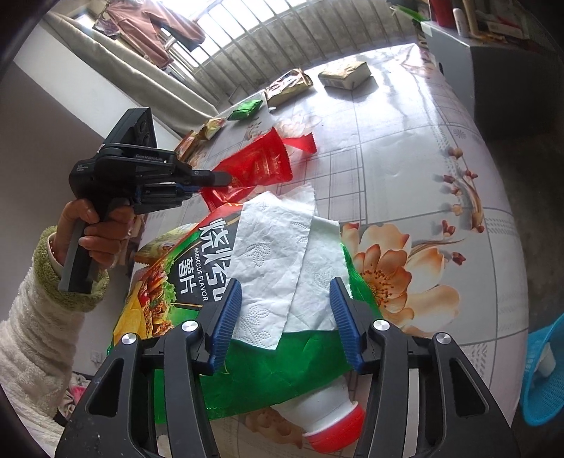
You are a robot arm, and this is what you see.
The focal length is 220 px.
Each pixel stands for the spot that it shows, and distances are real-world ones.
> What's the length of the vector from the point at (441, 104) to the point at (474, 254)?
179 mm
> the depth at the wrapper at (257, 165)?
229 mm
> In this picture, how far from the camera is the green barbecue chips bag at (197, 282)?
124 mm
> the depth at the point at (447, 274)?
116 mm
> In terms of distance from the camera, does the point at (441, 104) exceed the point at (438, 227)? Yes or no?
yes
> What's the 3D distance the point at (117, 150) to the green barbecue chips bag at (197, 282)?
141 mm
